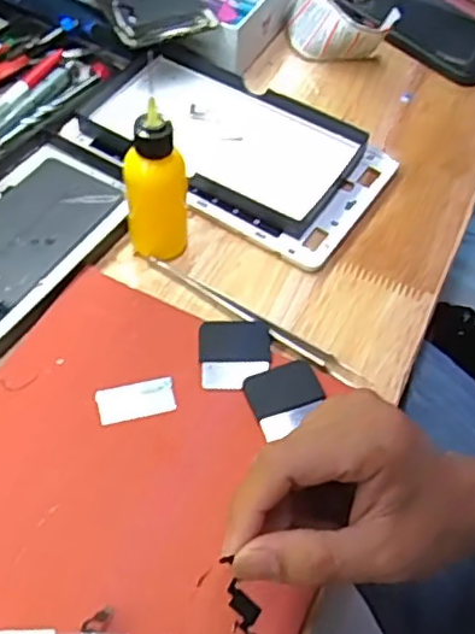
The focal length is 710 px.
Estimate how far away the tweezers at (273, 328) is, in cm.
41.8
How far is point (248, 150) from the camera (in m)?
0.484
